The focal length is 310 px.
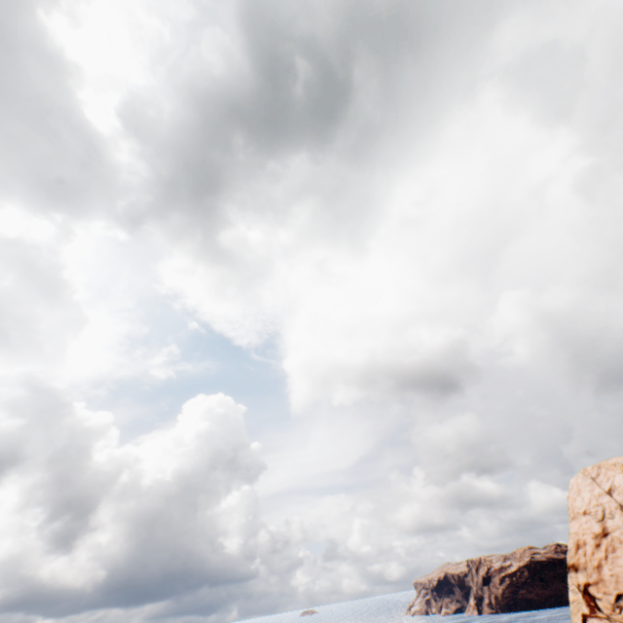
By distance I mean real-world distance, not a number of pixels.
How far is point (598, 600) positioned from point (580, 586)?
117 inches

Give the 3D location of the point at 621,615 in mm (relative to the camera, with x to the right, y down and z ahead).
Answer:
(57635, 56549, 57906)

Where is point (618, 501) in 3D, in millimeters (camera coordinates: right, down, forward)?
(65626, 40666, 66562)

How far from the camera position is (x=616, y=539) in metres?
64.0

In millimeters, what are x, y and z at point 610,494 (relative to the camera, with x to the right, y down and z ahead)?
(65644, 40240, 68312)

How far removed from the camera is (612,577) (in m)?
61.7

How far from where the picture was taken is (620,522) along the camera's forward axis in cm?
6475

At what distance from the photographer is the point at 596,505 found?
6994 centimetres

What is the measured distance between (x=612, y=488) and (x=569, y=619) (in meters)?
41.1

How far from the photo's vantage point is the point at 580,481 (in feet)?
249

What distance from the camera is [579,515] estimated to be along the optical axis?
236 feet

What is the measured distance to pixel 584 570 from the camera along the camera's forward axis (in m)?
65.6

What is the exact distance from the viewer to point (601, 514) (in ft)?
225

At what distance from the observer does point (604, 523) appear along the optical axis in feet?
220
